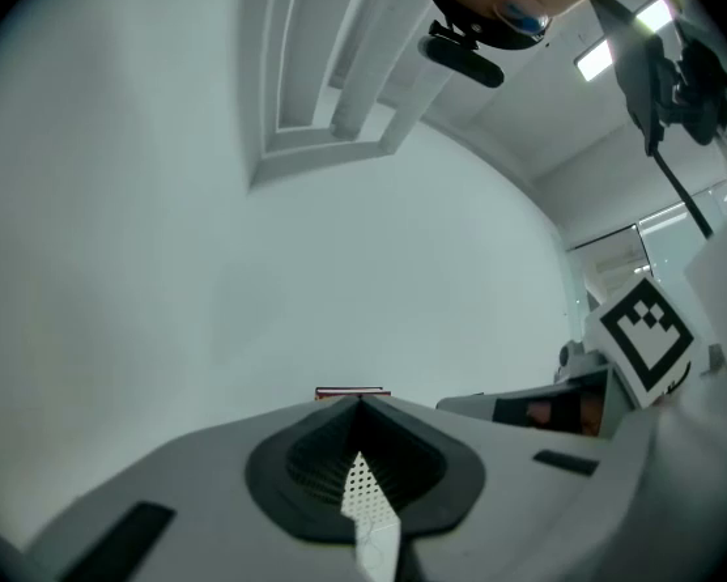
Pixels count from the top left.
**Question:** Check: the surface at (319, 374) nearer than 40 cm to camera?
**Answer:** No

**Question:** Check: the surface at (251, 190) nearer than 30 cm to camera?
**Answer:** No

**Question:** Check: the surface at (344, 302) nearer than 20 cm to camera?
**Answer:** No

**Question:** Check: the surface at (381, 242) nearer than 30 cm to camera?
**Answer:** No

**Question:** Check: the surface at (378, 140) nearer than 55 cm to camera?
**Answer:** No

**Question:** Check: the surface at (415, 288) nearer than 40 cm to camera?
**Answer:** No

